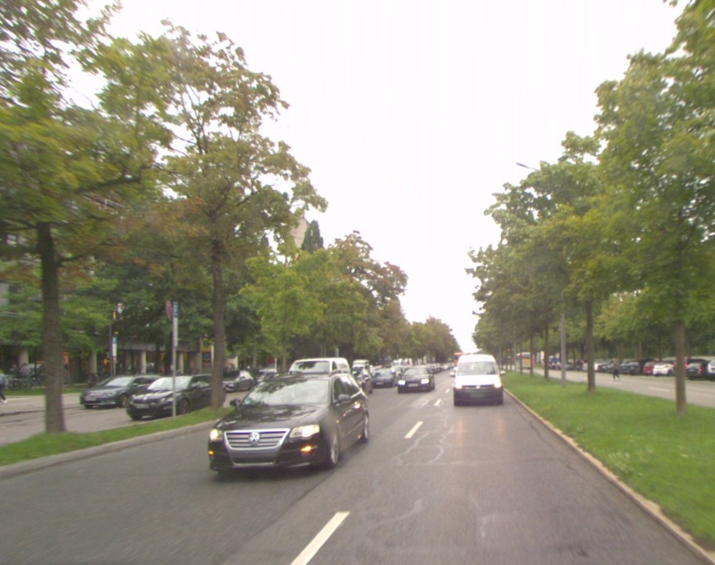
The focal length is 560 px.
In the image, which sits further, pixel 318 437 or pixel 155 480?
pixel 155 480

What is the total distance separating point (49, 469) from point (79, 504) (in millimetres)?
3223

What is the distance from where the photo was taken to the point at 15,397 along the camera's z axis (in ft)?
110

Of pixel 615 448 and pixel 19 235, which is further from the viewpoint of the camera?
pixel 19 235

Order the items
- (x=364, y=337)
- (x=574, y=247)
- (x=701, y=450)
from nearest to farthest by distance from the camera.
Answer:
(x=701, y=450) → (x=574, y=247) → (x=364, y=337)

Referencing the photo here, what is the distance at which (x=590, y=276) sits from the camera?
36.0ft

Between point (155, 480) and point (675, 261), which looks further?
point (675, 261)

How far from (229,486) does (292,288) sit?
55.8ft

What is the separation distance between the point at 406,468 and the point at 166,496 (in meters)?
3.36

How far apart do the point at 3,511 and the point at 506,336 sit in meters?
52.2

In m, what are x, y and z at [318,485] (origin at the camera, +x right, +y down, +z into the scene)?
(-0.50, 2.86, 7.90)

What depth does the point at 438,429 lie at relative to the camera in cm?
1320

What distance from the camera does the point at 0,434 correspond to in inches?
720

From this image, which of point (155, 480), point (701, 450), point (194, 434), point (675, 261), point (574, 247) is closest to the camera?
point (701, 450)

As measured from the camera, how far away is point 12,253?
1295 cm

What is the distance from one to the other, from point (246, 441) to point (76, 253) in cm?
728

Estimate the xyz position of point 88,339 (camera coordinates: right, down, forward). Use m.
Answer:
(-14.92, 3.54, 35.95)

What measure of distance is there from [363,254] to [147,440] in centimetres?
2707

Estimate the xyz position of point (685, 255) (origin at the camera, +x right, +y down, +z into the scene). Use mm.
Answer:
(6665, -621, 10501)

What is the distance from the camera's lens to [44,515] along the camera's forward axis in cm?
742

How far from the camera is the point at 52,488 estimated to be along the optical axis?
9236mm

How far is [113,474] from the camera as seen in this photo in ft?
33.6

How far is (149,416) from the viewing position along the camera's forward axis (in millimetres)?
19270
